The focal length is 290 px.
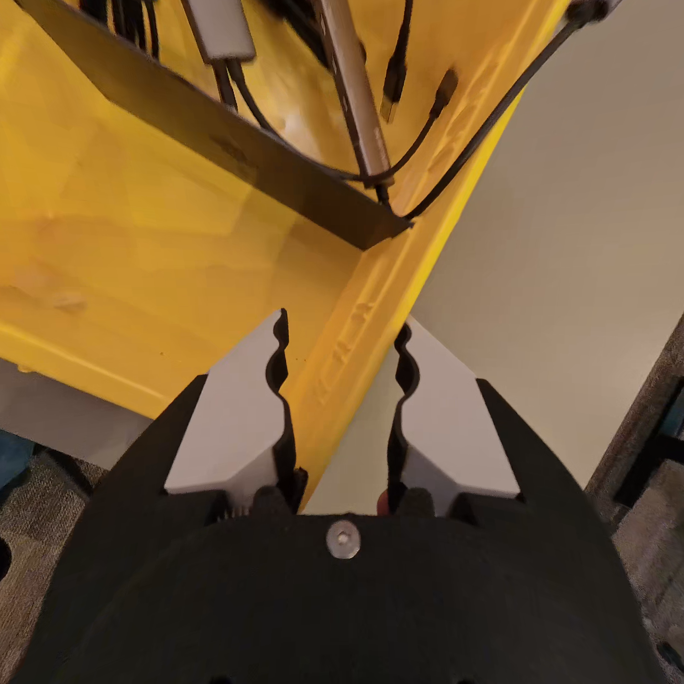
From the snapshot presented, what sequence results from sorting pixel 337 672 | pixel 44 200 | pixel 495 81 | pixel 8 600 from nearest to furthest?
1. pixel 337 672
2. pixel 495 81
3. pixel 44 200
4. pixel 8 600

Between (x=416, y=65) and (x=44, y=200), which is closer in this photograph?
(x=44, y=200)

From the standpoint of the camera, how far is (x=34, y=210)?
168 mm

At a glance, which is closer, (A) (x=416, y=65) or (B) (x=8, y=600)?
(A) (x=416, y=65)

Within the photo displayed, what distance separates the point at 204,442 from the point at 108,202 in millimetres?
197

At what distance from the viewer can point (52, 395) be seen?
19.1 centimetres

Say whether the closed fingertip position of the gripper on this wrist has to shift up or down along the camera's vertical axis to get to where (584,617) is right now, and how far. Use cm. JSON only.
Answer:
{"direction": "down", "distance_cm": 5.7}

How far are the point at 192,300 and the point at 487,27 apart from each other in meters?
0.237

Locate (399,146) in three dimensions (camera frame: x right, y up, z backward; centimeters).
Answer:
(4.1, 14.0, -20.6)

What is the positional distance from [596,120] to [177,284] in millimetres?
348

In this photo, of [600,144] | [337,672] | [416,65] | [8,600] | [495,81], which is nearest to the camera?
[337,672]

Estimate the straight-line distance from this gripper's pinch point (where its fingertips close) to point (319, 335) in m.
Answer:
0.063

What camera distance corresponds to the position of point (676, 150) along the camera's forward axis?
0.806ft

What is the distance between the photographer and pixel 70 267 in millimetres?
183

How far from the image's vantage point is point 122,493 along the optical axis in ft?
0.196

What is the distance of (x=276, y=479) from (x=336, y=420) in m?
0.053

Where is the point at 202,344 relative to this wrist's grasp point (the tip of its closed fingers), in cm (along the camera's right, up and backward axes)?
(-9.8, -1.7, -4.8)

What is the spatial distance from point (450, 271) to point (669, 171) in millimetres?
217

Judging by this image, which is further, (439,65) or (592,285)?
(592,285)

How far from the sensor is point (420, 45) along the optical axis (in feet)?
0.609

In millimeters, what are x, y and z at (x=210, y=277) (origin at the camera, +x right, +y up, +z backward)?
(-91, 44, -198)

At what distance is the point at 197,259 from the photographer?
0.195 m

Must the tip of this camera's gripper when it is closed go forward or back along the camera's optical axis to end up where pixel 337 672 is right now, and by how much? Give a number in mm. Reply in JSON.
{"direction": "back", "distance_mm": 116}

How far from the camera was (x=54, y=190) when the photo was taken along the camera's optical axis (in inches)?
6.80

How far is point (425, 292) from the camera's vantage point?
0.733 feet

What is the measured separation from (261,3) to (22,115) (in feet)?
0.513

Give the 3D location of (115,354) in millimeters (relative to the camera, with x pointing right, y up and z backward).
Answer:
(-131, -7, -167)
